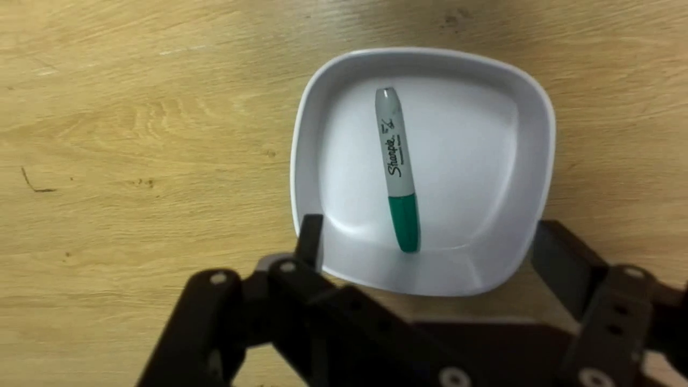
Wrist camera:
Prompt: Find the distance between pixel (632, 244) and the camera. Measure in inches. Format: JSON
Response: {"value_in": 13.3}

Prompt: For pixel (287, 277) and the container @ (468, 162), which is farther from the camera? Format: JSON
Response: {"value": "container @ (468, 162)"}

Prompt: What distance is the smooth-looking barrel @ (395, 142) from the camera at? Measure in inches. Format: JSON
Response: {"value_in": 12.9}

Prompt: 10 inches: is pixel (351, 229) farther than that from the camera? Format: JSON
Response: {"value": true}

